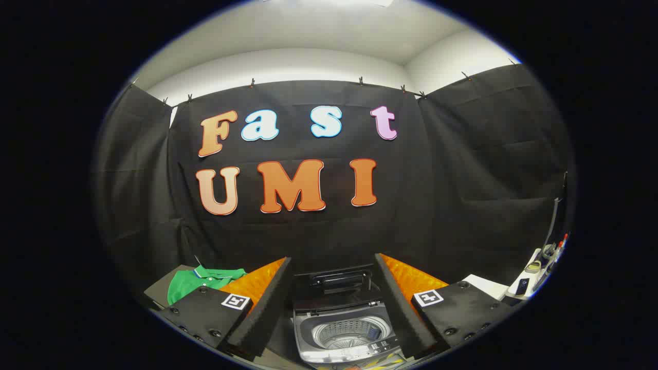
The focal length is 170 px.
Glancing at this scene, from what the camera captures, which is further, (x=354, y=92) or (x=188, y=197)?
(x=354, y=92)

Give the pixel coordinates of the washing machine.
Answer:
(342,329)

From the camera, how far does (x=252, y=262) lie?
940 millimetres

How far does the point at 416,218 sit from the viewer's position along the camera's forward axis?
3.478 ft

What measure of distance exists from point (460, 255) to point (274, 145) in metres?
1.516

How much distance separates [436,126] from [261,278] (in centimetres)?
148.5

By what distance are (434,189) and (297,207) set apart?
3.215 feet

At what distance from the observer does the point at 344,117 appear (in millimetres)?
1028

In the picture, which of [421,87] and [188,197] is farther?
[421,87]

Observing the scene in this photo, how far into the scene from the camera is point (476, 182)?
815mm

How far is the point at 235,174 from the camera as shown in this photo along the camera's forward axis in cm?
89.7

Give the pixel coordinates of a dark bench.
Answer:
[157,292]

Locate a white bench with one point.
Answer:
[485, 284]

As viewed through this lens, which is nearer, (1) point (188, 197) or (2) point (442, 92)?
(1) point (188, 197)

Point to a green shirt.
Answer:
(198,282)

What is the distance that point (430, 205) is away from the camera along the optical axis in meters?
1.082

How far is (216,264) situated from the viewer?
912mm

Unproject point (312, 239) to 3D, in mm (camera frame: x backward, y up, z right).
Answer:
(-978, -328, -123)

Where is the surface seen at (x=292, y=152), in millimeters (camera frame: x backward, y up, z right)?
(-955, 266, -243)

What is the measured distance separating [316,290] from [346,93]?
1369mm

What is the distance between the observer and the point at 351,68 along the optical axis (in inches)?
55.08
